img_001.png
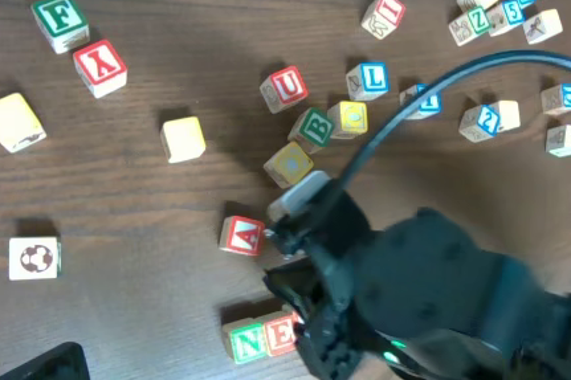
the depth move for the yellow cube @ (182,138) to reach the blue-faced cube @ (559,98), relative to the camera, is farther
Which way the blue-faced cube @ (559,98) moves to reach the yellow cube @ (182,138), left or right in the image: left.
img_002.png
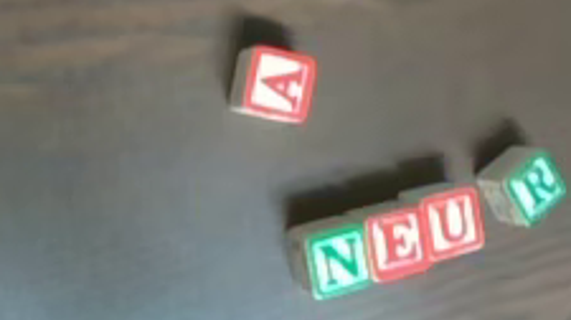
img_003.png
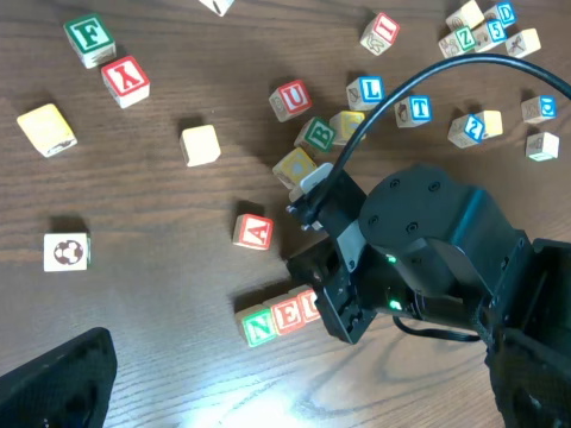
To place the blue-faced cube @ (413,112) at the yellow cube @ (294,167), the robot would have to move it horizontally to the left in the image.
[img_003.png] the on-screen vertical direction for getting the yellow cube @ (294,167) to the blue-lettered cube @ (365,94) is up
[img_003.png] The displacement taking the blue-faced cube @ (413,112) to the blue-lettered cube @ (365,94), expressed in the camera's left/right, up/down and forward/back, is 61 millimeters to the left, 14 millimeters up and 23 millimeters back.
